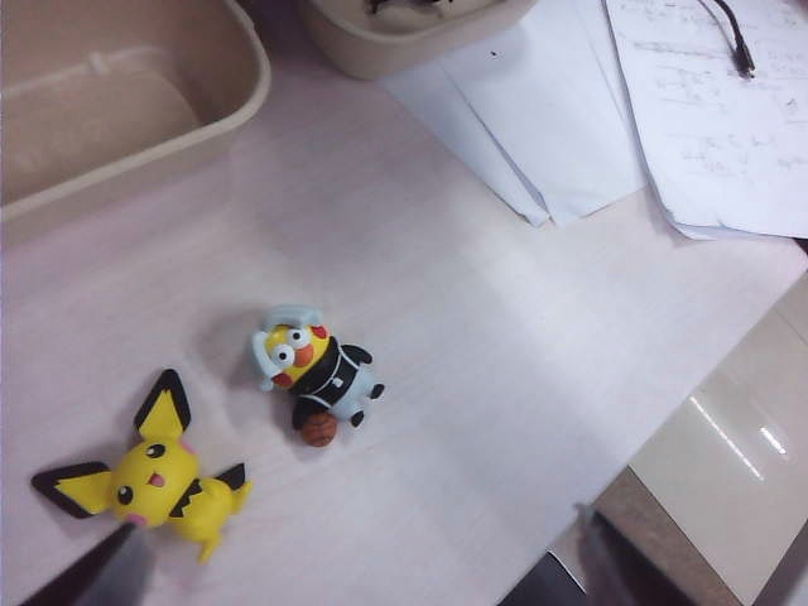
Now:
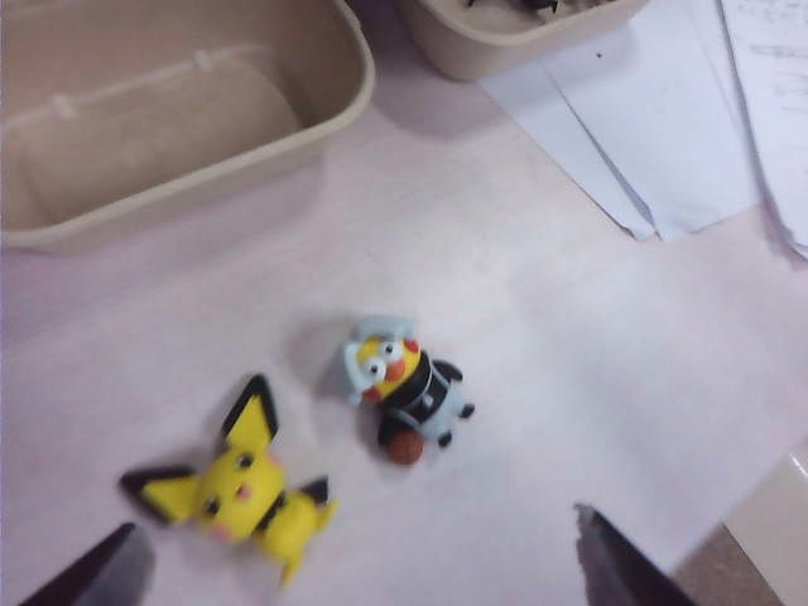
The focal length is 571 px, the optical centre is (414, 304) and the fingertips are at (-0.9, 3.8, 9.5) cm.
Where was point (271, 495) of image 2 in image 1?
[185, 482]
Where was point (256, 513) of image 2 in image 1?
[171, 499]
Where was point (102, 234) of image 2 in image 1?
out of view
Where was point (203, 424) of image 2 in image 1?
[115, 421]
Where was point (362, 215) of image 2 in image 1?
[269, 210]
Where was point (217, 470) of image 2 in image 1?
[129, 461]
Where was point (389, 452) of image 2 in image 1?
[304, 435]
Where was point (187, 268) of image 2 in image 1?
[90, 269]
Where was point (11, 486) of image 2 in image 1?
out of view
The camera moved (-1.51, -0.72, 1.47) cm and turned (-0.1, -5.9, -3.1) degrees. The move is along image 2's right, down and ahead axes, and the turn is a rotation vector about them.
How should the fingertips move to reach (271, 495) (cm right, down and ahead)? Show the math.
In image 1: (185, 482)
Lens distortion: small
Corrected for the turn = (185, 482) rotated by (0.1, 5.9, 3.1) degrees = (242, 464)
Shift in y = 464 - 495 = -31 px
Pixels from centre = 464 - 304 = 160 px
Depth = (focal length * move down - pixels from centre * move ahead) / shift = (571 * (-0.72) - 160 * 1.47) / (-31) = (-411.12 - 235.2) / (-31) = -646.32 / (-31) = 20.8 cm
Right of the camera = (x - centre x) * depth / focal length = (271 - 414) * 20.8 / 571 = -5.2 cm
Down from the camera = (y - centre y) * depth / focal length = (495 - 304) * 20.8 / 571 = 7.0 cm
Offset = (right, down, depth) - fingertips = (-5.2, 7.0, 20.8) - (-0.9, 3.8, 9.5) = (-4.3, 3.2, 11.3) cm
Between the fingers? no
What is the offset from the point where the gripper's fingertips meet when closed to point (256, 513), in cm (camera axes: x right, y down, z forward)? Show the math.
In image 1: (171, 499)
Lens distortion: small
Corrected for the turn = (171, 499) rotated by (0.1, 5.9, 3.1) degrees = (228, 479)
Shift in y = 479 - 513 = -34 px
Pixels from centre = 479 - 304 = 175 px
Depth = (focal length * move down - pixels from centre * move ahead) / shift = (571 * (-0.72) - 175 * 1.47) / (-34) = (-411.12 - 257.25) / (-34) = -668.37 / (-34) = 19.7 cm
Right of the camera = (x - centre x) * depth / focal length = (256 - 414) * 19.7 / 571 = -5.5 cm
Down from the camera = (y - centre y) * depth / focal length = (513 - 304) * 19.7 / 571 = 7.2 cm
Offset = (right, down, depth) - fingertips = (-5.5, 7.2, 19.7) - (-0.9, 3.8, 9.5) = (-4.6, 3.4, 10.2) cm
Between the fingers? no
